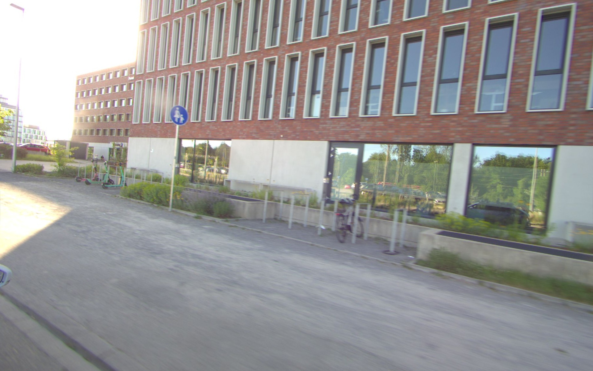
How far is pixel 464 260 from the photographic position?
600 centimetres

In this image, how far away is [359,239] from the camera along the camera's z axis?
841cm

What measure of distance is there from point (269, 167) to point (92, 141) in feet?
242

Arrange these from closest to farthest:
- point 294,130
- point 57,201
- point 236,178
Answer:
point 57,201 < point 294,130 < point 236,178

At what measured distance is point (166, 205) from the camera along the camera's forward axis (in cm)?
1018

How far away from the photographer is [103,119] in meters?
68.4

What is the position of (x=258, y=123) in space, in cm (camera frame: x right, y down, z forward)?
(-195, -339, 1527)

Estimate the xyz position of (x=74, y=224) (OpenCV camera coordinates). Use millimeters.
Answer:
(-4796, 639, 6547)

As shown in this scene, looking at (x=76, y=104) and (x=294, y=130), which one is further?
(x=76, y=104)

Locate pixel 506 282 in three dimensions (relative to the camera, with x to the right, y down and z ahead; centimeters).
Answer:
(363, 149, 531)

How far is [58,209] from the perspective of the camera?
25.5 ft

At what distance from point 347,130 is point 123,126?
64.3m

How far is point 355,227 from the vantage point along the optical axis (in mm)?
9003

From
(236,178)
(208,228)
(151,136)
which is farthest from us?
(151,136)

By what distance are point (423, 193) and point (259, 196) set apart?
5985mm

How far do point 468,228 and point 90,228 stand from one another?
28.6ft

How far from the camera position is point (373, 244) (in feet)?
25.5

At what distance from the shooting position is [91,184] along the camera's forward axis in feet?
47.3

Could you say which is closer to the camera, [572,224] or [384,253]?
[384,253]

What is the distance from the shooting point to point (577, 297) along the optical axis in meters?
4.80

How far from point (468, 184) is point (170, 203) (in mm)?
9778

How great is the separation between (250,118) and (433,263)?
40.4 ft

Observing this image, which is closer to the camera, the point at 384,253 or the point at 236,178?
the point at 384,253
